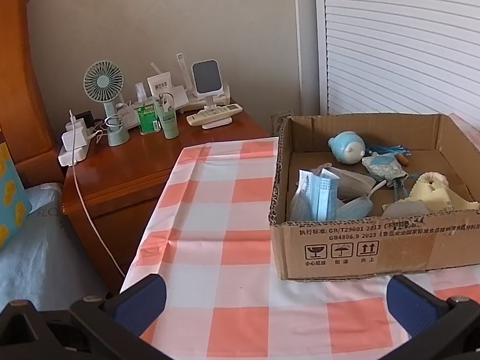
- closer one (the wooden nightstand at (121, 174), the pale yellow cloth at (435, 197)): pale yellow cloth
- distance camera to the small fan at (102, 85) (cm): 70.9
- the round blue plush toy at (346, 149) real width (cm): 4.7
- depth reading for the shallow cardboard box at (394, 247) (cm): 30.6
